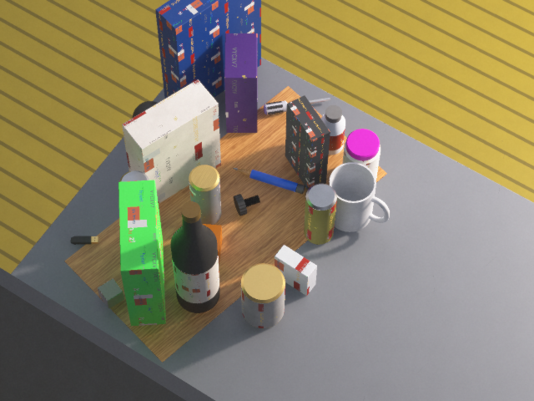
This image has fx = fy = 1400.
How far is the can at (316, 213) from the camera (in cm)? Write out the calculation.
Actual size ~ 5.2 cm
Edge pixels: (304, 213), (334, 214)
Apparent size = sqrt((334 - 304)**2 + (214 - 213)**2) = 30 px
Distance = focal length * actual size / apparent size = 1400 * 5.2 / 30 = 242.7 cm
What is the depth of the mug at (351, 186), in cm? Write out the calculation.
Actual size ~ 12.6 cm
Edge pixels: (344, 163), (364, 227)
Apparent size = sqrt((364 - 344)**2 + (227 - 163)**2) = 67 px
Distance = focal length * actual size / apparent size = 1400 * 12.6 / 67 = 263.3 cm
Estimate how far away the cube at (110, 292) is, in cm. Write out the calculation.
Actual size ~ 4.2 cm
Edge pixels: (104, 283), (117, 303)
Apparent size = sqrt((117 - 104)**2 + (303 - 283)**2) = 24 px
Distance = focal length * actual size / apparent size = 1400 * 4.2 / 24 = 245.0 cm
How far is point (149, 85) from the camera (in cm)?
341.4
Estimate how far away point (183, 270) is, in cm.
229.1
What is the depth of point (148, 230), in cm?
226.6
